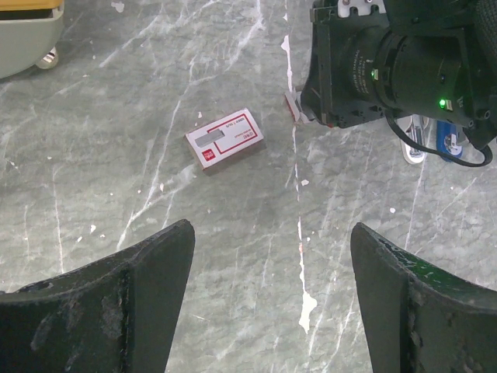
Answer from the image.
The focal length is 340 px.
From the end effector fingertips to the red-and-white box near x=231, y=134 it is 199mm.
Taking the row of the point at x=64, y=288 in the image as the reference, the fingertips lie above it.
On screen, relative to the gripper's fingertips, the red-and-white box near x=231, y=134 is higher.
